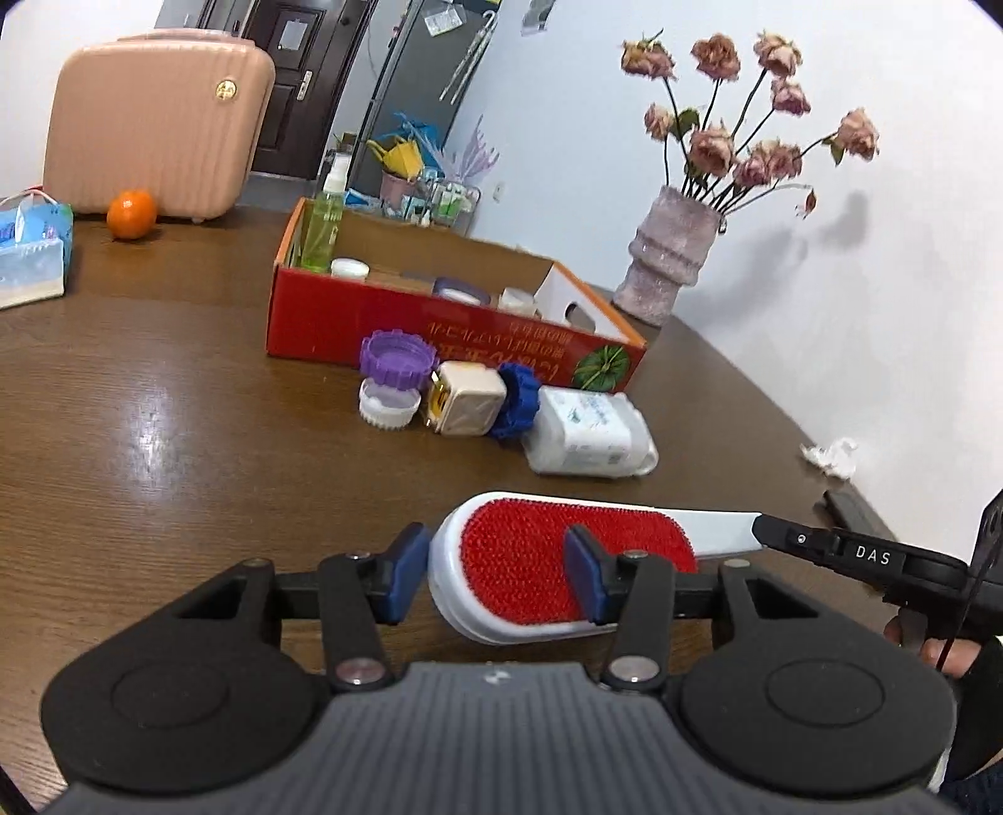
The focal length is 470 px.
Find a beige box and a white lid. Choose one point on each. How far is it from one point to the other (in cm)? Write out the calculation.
Beige box: pixel (467, 405), depth ≈ 30.8 cm
White lid: pixel (389, 405), depth ≈ 30.2 cm
Difference across the image ≈ 5.1 cm
Depth difference = 30.8 - 30.2 = 0.6 cm
Distance = sqrt(difference across the image^2 + depth difference^2) = sqrt(5.1^2 + 0.6^2) = 5.1 cm
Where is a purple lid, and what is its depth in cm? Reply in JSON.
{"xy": [399, 361], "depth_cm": 31.4}
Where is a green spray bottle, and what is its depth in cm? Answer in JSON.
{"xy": [323, 229], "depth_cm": 43.6}
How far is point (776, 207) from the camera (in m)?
0.74
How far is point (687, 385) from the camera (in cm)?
60.5
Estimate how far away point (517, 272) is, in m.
0.57
